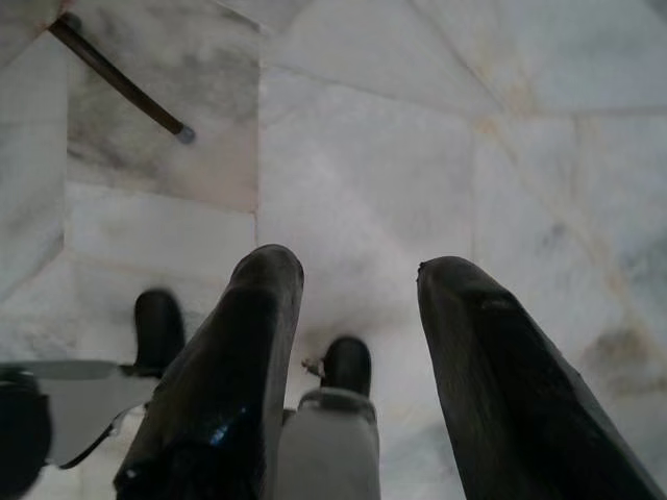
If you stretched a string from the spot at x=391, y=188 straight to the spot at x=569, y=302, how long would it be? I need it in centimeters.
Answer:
31.8
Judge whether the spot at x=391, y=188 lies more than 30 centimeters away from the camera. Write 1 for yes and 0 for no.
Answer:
1
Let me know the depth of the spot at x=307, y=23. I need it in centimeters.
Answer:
63.9
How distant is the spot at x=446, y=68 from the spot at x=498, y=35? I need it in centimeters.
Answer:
9.0
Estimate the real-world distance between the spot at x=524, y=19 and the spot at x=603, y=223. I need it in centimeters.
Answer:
32.7
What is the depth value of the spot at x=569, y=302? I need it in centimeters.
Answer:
63.1
